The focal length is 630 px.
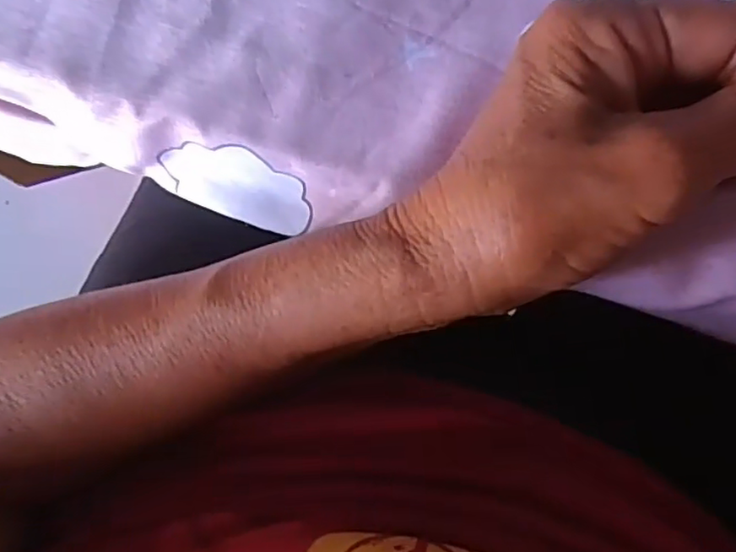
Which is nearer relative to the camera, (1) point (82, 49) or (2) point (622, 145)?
(2) point (622, 145)

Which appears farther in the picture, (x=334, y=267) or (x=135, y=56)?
(x=135, y=56)

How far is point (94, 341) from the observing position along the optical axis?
19.3cm

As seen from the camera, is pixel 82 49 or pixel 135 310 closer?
pixel 135 310

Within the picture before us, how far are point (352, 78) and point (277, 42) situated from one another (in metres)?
0.03

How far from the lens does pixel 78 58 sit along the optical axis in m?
0.24

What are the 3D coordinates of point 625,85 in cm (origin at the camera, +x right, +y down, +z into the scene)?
(6.8, -5.0, 16.2)

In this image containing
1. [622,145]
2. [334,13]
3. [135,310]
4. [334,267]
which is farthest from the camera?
[334,13]

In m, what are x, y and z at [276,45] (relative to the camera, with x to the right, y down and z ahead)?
(-0.034, -0.087, 0.231)

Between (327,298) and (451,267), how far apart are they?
0.04 metres

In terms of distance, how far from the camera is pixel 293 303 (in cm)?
17.5

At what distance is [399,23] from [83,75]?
122 mm

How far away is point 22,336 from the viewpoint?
0.648 ft

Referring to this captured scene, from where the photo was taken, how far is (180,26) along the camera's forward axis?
235 mm

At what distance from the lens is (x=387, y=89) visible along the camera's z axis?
0.752 ft

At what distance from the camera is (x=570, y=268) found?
15.8 cm

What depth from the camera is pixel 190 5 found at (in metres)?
0.23

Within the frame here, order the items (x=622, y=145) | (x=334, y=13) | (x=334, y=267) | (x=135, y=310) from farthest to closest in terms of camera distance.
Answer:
(x=334, y=13)
(x=135, y=310)
(x=334, y=267)
(x=622, y=145)

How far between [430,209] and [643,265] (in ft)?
0.33

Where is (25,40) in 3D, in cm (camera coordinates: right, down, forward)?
(-13.3, -9.2, 24.0)

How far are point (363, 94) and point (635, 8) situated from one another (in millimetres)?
100

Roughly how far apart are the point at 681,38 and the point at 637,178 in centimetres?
4.7

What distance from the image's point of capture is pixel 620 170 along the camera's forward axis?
0.483 feet
